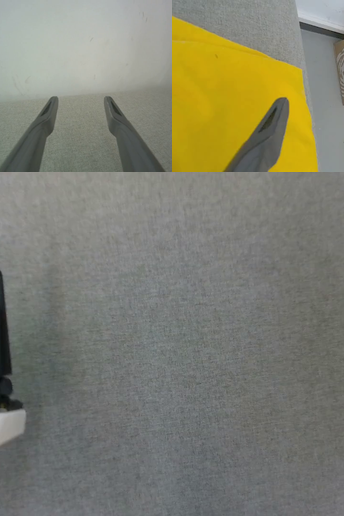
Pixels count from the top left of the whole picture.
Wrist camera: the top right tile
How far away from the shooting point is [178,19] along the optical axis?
0.552ft

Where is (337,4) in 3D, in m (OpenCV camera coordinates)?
(0.219, -0.235, 0.559)

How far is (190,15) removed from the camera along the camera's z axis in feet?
0.60

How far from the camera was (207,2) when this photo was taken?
19.2 cm

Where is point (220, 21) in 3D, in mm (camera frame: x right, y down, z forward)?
(-30, -55, 194)

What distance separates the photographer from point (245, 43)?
20.1 centimetres

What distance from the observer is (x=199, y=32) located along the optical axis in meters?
0.17

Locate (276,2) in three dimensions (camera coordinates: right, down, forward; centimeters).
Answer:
(2.0, -9.5, 24.0)

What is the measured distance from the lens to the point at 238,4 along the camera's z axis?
8.18 inches

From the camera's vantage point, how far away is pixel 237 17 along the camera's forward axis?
0.668 ft

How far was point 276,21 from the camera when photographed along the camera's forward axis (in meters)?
0.23

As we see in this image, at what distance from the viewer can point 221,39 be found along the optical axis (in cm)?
18.4
